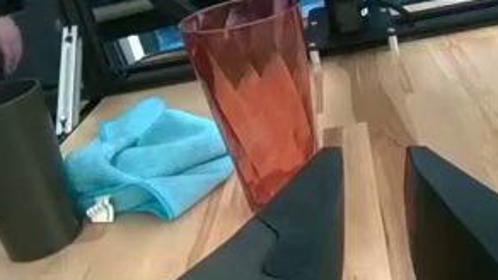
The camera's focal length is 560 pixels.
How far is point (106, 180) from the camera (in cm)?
46.6
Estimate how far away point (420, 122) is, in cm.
53.9
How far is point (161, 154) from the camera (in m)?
0.498
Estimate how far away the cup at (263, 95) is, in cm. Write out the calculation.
Physical span ≈ 7.5 cm
Edges: (213, 116), (310, 77)
Span in pixels = sqrt((310 - 213)^2 + (116 - 77)^2) = 105 px
Depth = focal length * physical span / span in pixels = 560 * 7.5 / 105 = 40.0 cm
